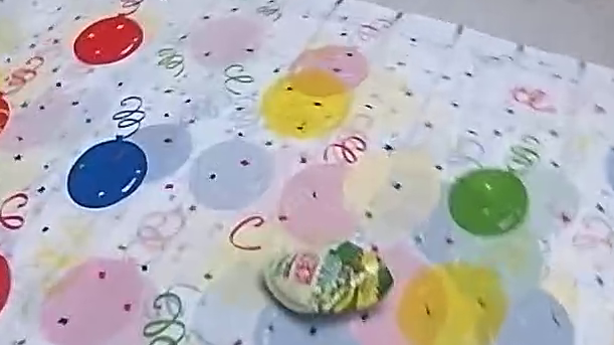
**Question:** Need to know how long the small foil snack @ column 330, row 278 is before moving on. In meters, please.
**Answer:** ~0.051 meters

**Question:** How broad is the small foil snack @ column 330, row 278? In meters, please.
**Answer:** ~0.029 meters

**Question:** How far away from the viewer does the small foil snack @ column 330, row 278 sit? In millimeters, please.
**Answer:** ~295 millimeters

